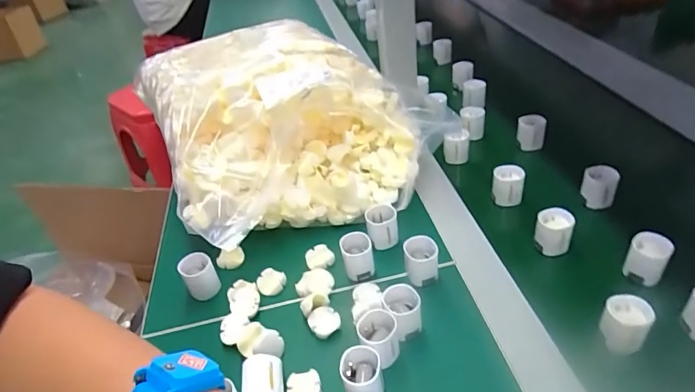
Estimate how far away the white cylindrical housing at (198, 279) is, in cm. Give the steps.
Edges: (188, 254), (212, 298)
True size ~ 4.7 cm
Apparent size = sqrt((212 - 188)**2 + (298 - 254)**2) = 50 px
Focal length ~ 450 px
Distance = focal length * true size / apparent size = 450 * 4.7 / 50 = 42.3 cm
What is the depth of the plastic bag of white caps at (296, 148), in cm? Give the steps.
Edges: (176, 208), (461, 123)
True size ~ 35.3 cm
Apparent size = sqrt((461 - 176)**2 + (208 - 123)**2) = 297 px
Distance = focal length * true size / apparent size = 450 * 35.3 / 297 = 53.5 cm
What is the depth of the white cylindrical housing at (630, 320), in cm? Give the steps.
Edges: (625, 293), (625, 355)
True size ~ 4.7 cm
Apparent size = 355 - 293 = 62 px
Distance = focal length * true size / apparent size = 450 * 4.7 / 62 = 34.1 cm
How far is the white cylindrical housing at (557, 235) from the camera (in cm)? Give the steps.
Edges: (553, 207), (553, 256)
True size ~ 4.7 cm
Apparent size = 256 - 207 = 49 px
Distance = focal length * true size / apparent size = 450 * 4.7 / 49 = 43.2 cm
